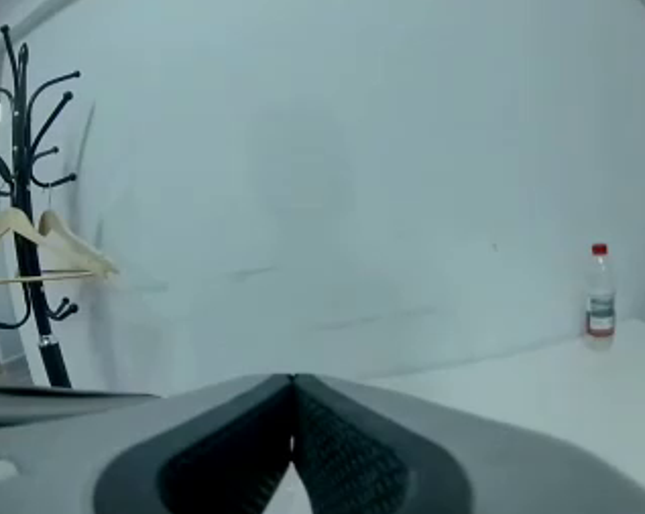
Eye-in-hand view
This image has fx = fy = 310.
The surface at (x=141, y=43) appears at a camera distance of 69 centimetres.
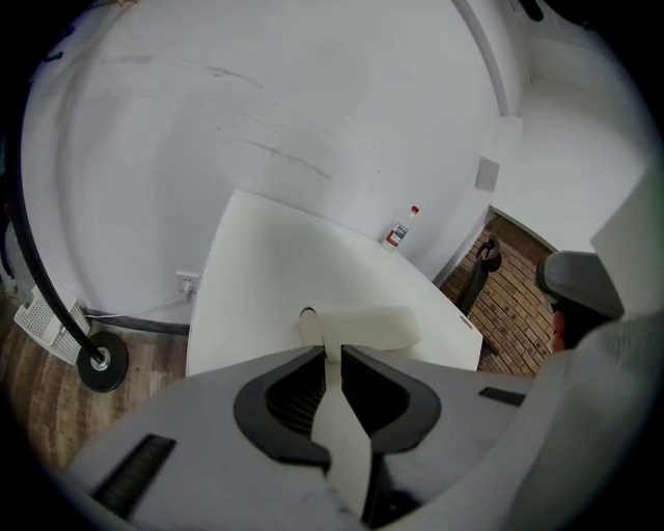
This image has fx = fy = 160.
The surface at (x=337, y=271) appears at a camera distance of 30 centimetres.
